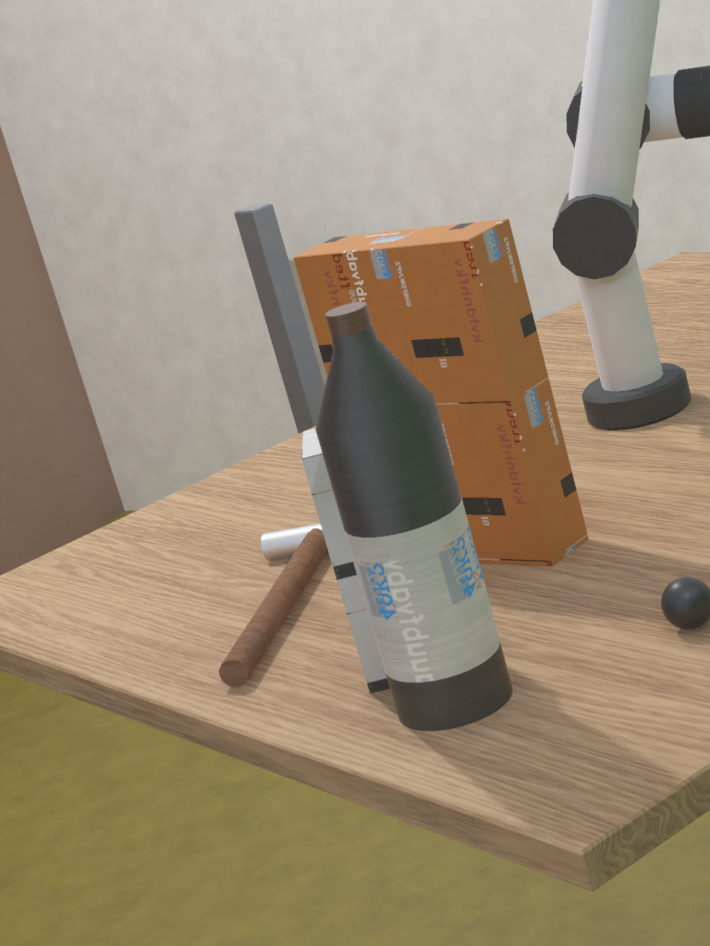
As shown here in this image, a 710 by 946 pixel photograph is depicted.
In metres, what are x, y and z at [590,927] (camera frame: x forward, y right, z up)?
(2.781, 0.332, -0.642)

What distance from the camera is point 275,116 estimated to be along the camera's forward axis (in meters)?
4.602

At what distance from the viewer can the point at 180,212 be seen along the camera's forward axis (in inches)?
191.36

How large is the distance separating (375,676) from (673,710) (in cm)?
26.0

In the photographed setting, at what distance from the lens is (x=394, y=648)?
1.422 metres

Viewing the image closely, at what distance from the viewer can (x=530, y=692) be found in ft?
4.762

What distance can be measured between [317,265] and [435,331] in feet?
0.429

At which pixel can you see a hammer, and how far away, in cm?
(277, 599), 171.4 cm

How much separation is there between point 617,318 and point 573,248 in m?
0.086

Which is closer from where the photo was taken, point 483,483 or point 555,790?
point 555,790

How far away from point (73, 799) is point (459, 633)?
2.383 m

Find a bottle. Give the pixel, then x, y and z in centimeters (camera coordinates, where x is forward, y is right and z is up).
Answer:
(408, 533), at (138.3, 3.7, -4.3)

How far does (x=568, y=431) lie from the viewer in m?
2.021

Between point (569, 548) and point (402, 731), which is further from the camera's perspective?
point (569, 548)

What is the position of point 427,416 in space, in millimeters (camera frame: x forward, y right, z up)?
(1378, 51, 40)

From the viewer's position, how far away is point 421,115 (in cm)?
440.0

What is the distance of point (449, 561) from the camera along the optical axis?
1.398 metres

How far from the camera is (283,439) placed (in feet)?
16.323

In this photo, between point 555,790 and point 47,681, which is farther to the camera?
point 47,681
